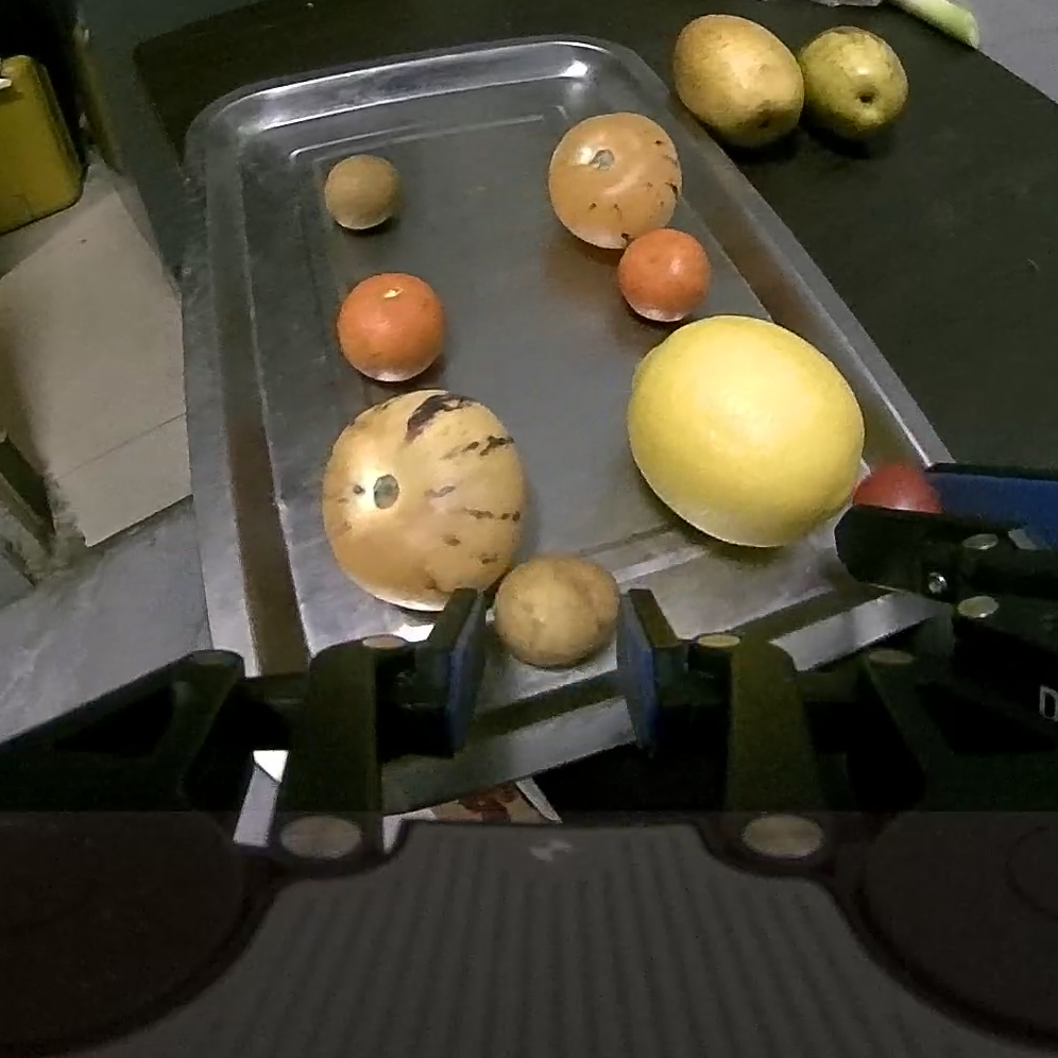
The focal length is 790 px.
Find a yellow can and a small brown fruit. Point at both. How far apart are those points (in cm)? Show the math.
Yellow can: pixel (5, 150), depth ≈ 123.3 cm
Small brown fruit: pixel (361, 192), depth ≈ 26.4 cm
Difference in the image plane ≈ 112.9 cm
Depth difference = 123.3 - 26.4 = 96.9 cm
Distance = √(difference in the image plane² + depth difference²) = √(112.9² + 96.9²) = 148.8 cm
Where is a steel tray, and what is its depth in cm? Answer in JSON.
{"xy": [207, 320], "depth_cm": 23.2}
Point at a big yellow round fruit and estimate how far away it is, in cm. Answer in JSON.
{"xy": [746, 431], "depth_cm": 17.3}
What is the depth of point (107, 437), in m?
1.104
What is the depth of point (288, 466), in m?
0.217
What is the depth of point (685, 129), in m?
0.308
